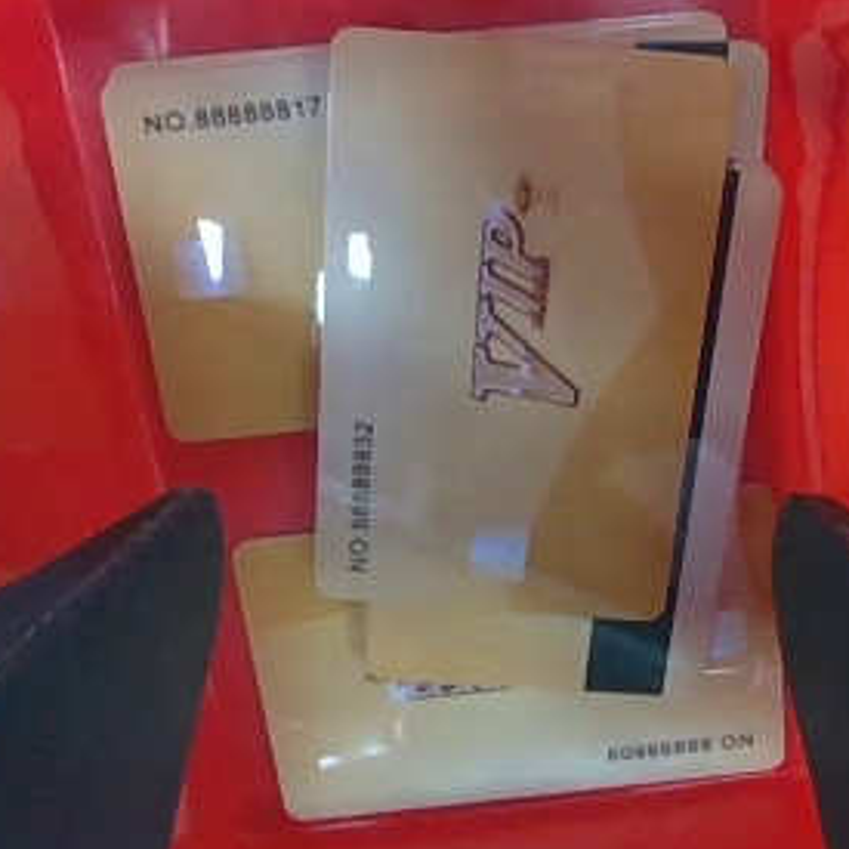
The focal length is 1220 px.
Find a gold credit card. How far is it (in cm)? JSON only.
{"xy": [520, 186], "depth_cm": 17.2}
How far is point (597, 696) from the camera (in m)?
0.204
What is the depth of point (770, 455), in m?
0.188
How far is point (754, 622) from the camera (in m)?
0.198
